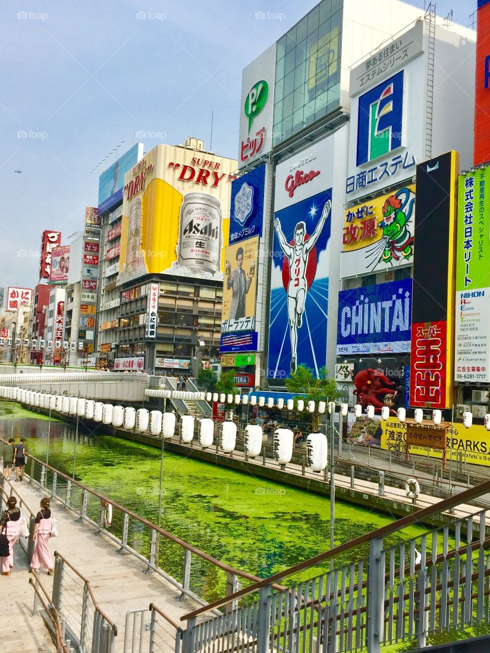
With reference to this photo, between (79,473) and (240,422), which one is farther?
(240,422)

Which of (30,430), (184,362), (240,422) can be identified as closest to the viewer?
(240,422)

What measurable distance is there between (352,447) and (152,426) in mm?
11073

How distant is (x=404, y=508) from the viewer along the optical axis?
19112 mm

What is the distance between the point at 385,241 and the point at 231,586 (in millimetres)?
31643

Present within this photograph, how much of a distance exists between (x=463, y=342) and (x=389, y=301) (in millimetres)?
6755

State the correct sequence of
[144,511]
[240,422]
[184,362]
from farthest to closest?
[184,362] → [240,422] → [144,511]

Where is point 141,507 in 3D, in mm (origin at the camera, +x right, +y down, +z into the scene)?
(-3746, 6542, 21800)

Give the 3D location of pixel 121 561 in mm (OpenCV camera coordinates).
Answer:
(-2323, 4409, 11303)

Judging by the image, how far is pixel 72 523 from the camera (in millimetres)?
14332

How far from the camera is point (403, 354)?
113 feet

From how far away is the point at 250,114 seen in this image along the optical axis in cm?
5915

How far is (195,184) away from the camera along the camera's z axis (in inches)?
3072

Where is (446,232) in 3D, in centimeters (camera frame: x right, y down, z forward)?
(1047, -487, 3130)

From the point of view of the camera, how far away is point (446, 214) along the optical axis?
103 ft

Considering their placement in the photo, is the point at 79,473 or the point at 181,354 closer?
the point at 79,473

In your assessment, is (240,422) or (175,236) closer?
(240,422)

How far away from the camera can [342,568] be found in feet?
14.3

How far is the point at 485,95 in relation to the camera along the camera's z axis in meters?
31.3

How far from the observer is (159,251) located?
7595 centimetres

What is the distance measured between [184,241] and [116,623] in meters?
71.3

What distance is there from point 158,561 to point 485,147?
26.8 meters

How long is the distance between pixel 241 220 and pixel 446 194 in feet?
89.9
